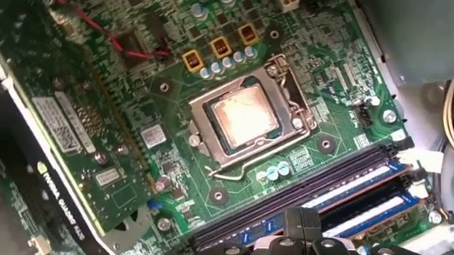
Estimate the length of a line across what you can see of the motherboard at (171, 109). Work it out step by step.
True size ~ 17.8 cm
Edge pixels: (47, 138), (374, 62)
Apparent size = sqrt((374 - 47)**2 + (138 - 62)**2) = 336 px
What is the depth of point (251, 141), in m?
0.206
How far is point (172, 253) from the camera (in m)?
0.203
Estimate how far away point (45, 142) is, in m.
0.137
